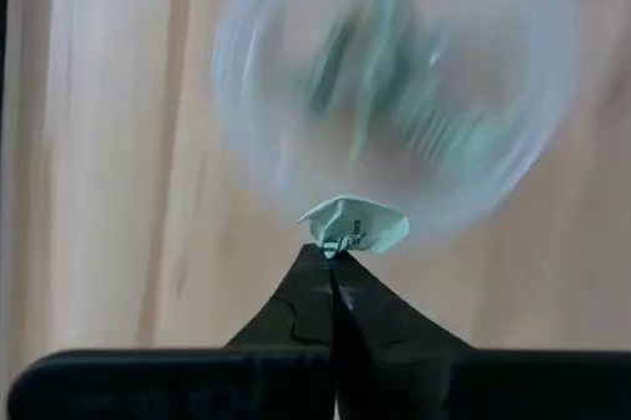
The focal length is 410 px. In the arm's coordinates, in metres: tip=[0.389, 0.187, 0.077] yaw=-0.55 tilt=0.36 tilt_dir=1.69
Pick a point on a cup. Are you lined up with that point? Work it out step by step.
Cup: pixel (389, 95)
Where the gripper would land: (354, 228)
Error right in the image ≈ 0.015 m
Error up in the image ≈ 0.058 m
Image right, in the arm's axes = (cos(yaw), sin(yaw)) = (cos(-0.55), sin(-0.55)) = (0.853, -0.523)
Image up, in the arm's axes = (-sin(yaw), cos(yaw)) = (0.523, 0.853)
Move = error right · image right + error up · image up = 0.015 · (0.853, -0.523) + 0.058 · (0.523, 0.853) = (0.043, 0.042) m
Target = tip + move = (0.389, 0.187) + (0.043, 0.042) = (0.432, 0.229) m
Distance to move = √(0.043² + 0.042²) = 0.060 m
Lined up (within 0.02 m)? 0.060 ≥ 0.02, so no
